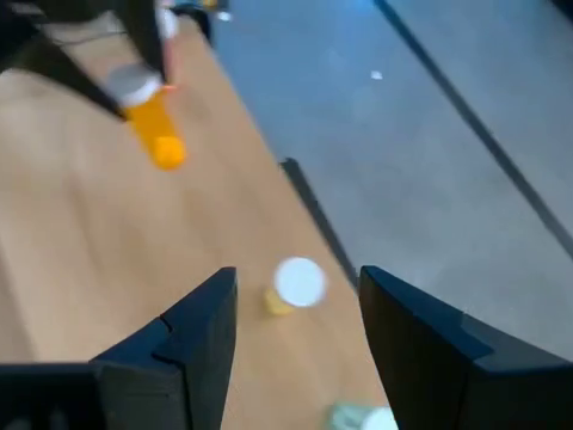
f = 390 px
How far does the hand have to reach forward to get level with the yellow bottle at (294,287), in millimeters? About 80 mm
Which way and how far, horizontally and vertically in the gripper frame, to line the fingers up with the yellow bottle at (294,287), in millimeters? 3 mm to the right, 50 mm down
